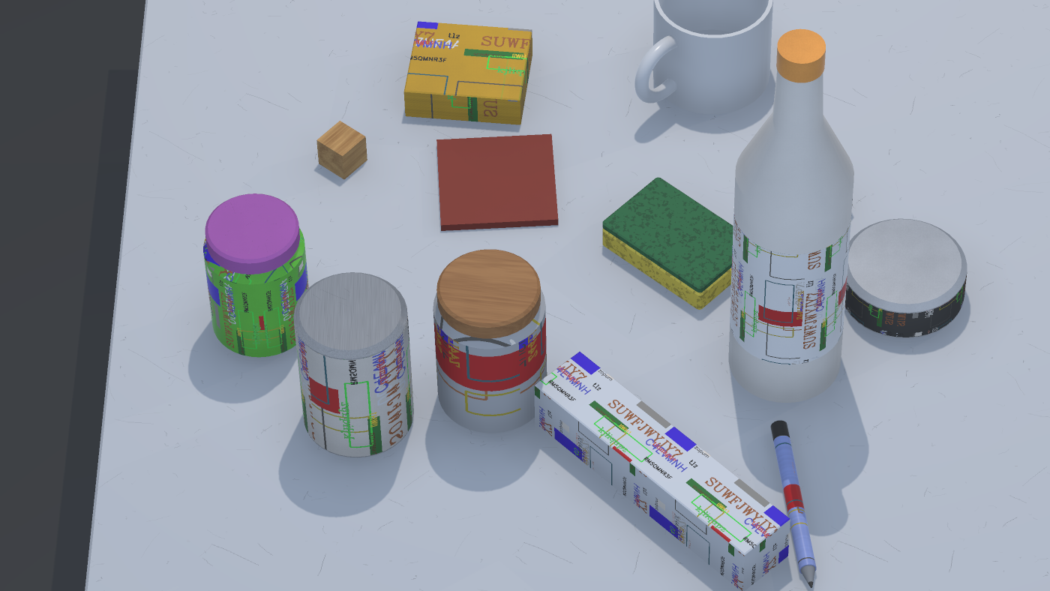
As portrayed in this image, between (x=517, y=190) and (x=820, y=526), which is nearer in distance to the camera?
(x=820, y=526)

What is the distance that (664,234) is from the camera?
2583mm

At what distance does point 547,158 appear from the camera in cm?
265.7

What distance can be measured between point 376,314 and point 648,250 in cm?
23.6

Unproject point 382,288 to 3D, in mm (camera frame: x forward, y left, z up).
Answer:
(2443, 93, 5)

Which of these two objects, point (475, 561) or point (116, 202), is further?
point (116, 202)

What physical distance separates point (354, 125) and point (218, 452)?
30.9 centimetres

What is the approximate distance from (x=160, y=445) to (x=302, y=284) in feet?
0.47

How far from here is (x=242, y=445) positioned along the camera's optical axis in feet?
8.20

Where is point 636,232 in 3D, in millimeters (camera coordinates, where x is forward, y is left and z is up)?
(2585, -77, 44)

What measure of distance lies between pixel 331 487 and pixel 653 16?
1.455 feet

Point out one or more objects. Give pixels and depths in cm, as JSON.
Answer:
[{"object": "bottle", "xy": [791, 238], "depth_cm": 239.0}, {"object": "jar", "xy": [489, 340], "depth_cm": 242.9}]

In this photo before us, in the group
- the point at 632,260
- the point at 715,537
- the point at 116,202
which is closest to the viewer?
the point at 715,537

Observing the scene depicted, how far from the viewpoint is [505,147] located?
2665mm

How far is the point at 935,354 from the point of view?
2.54 meters

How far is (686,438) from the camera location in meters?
2.44

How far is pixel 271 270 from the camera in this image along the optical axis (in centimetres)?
248.4

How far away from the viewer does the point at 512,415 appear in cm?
248.6
